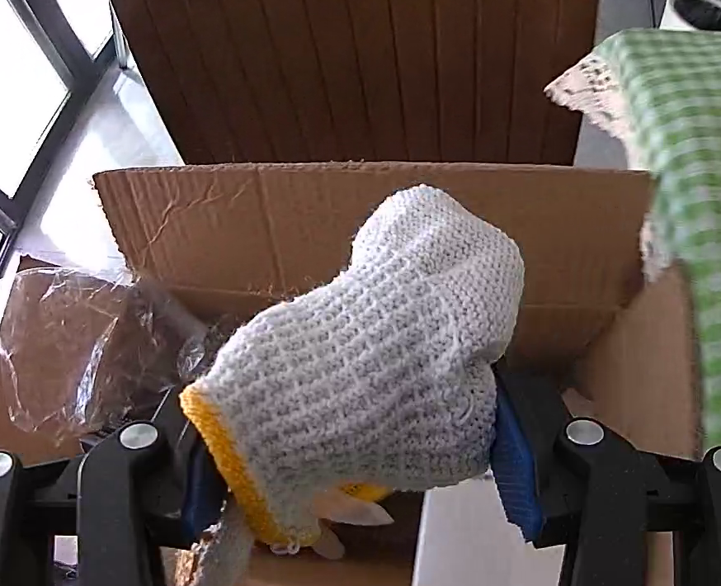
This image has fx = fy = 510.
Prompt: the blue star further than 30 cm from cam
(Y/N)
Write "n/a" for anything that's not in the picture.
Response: n/a

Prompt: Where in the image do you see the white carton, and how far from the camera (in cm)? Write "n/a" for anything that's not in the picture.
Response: (483, 560), 17.2 cm

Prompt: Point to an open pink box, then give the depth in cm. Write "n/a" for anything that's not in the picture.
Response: n/a

